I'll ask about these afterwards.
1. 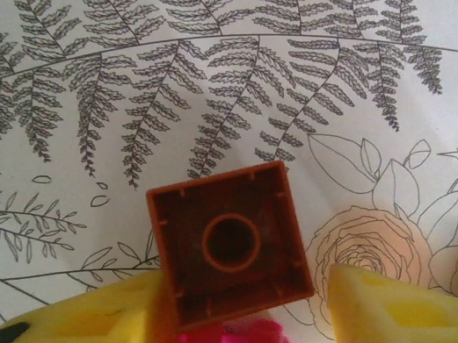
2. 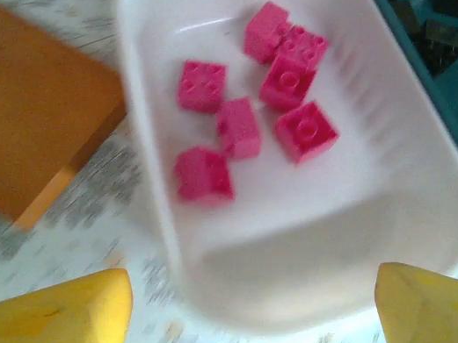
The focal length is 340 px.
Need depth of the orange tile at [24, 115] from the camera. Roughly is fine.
9 in.
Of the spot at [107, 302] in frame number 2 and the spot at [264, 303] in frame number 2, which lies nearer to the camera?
The spot at [107, 302] in frame number 2.
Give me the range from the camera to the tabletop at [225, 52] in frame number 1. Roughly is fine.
4 in.
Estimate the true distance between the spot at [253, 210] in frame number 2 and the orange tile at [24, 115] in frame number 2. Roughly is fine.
7 in.
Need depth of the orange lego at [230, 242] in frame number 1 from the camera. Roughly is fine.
3 in.
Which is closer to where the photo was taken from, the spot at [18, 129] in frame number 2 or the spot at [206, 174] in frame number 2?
The spot at [206, 174] in frame number 2.
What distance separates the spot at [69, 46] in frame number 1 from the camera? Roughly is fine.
4 in.
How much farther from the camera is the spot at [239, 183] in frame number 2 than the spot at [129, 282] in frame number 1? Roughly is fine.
6 in.
